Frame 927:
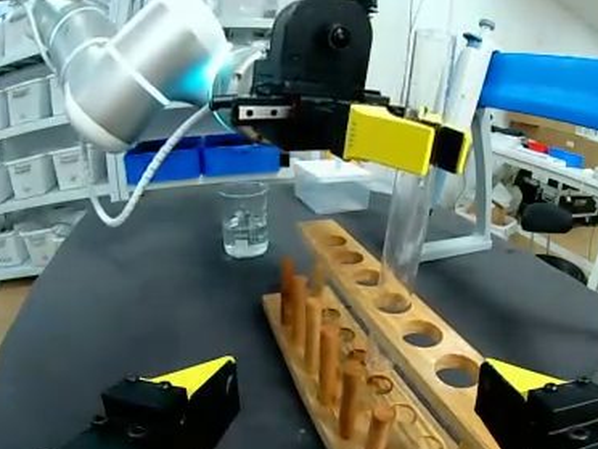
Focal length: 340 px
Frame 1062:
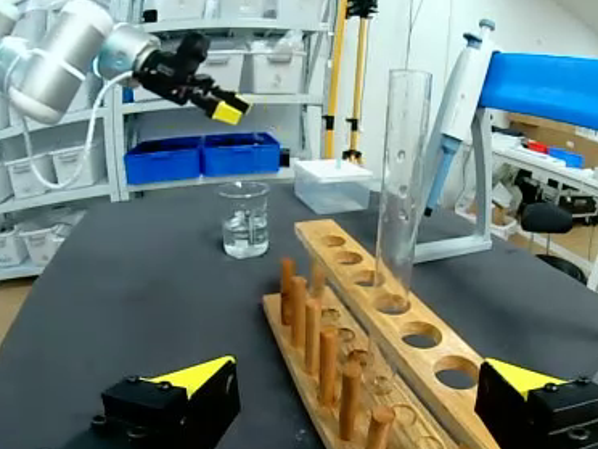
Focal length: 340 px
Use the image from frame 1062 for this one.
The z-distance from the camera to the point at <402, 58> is 236.5 centimeters.
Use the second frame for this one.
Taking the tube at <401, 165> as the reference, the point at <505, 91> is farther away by 11.9 centimeters.
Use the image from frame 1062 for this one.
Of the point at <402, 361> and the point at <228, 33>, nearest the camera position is the point at <402, 361>.
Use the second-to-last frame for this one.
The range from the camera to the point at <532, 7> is 244.7 centimeters.
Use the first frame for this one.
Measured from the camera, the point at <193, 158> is 167.3 centimeters away.
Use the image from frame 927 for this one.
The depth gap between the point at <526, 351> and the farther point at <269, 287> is 12.4 centimeters.
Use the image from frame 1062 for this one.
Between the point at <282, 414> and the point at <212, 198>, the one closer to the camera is the point at <282, 414>.
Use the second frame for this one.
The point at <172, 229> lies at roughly 51.6 centimeters from the camera.
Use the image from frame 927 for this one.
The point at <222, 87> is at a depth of 27.5 centimeters.
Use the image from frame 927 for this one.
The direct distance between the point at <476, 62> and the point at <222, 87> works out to 25.0 centimeters.
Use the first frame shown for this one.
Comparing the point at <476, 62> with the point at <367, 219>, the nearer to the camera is the point at <476, 62>.
